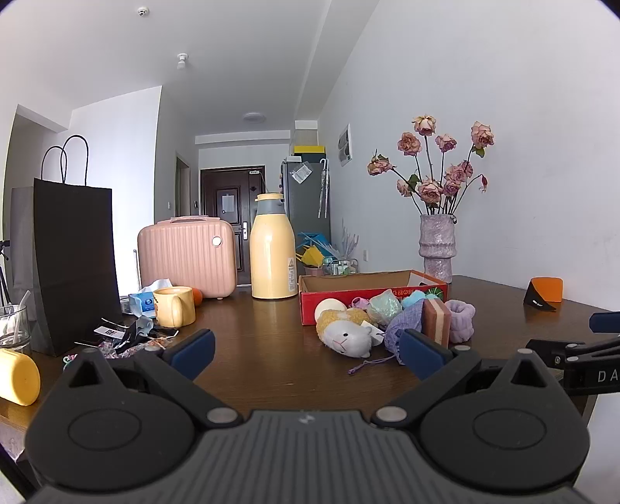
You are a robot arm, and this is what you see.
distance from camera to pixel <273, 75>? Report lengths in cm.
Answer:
Around 274.6 centimeters
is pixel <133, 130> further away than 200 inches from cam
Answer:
No
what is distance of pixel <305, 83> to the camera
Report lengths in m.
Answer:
Around 2.814 meters
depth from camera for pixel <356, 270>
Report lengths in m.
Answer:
Around 2.527 meters
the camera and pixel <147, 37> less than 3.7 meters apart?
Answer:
Yes
